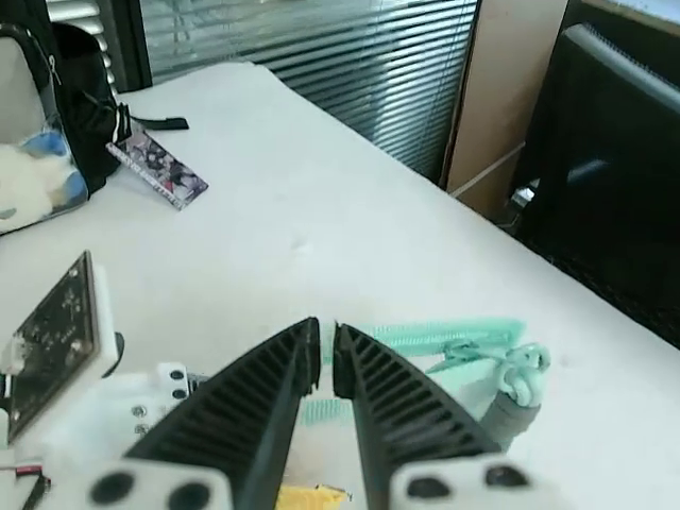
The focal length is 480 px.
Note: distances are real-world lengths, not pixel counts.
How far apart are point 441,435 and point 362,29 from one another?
36.41 inches

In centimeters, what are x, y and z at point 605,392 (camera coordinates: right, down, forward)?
(21.8, 11.8, 41.3)

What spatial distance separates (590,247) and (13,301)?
2.127 ft

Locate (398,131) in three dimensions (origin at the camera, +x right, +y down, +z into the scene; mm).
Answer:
(113, -295, 1138)

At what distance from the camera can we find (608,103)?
0.474 meters

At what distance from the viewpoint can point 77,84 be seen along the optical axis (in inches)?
17.56

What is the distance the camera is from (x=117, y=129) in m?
0.497

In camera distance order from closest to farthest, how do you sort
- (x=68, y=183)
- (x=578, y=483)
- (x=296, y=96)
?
(x=578, y=483) < (x=68, y=183) < (x=296, y=96)

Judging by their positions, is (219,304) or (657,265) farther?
(657,265)

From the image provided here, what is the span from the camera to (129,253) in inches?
18.15

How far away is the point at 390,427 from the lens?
0.092 m

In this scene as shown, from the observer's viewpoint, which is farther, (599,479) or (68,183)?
(68,183)

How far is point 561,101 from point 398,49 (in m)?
0.518

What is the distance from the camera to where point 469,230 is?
0.541m

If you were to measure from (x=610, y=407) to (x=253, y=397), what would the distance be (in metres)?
0.398

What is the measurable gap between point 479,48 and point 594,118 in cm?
56.7

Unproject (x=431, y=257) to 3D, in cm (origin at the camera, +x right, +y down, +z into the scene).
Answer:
(8.5, 0.2, 50.6)

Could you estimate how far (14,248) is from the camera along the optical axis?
17.53 inches

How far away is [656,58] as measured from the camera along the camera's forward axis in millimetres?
1188

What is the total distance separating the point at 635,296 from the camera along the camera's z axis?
1.978 feet

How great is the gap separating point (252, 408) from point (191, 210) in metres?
0.448

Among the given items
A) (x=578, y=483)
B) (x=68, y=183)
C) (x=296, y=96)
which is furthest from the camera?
(x=296, y=96)

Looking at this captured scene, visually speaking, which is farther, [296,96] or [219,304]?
[296,96]
